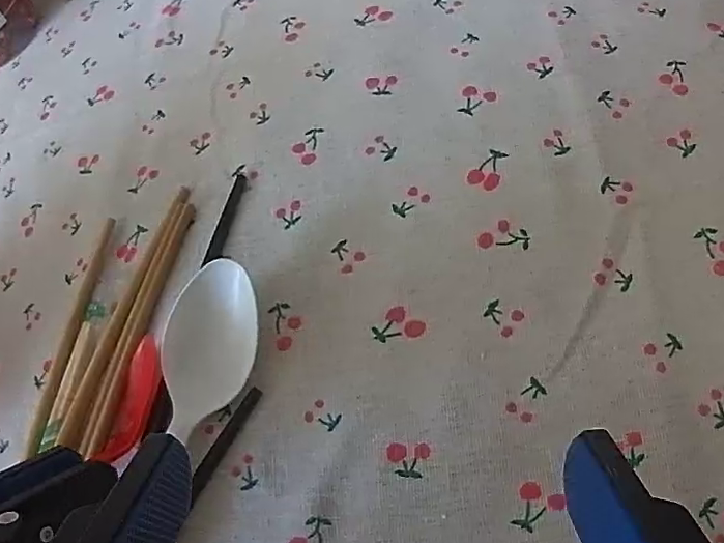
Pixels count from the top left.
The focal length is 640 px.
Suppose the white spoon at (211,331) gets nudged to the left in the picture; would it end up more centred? No.
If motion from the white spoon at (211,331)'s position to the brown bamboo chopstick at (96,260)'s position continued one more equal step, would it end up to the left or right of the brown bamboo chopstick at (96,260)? Left.
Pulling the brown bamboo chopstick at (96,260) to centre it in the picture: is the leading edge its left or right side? Right.
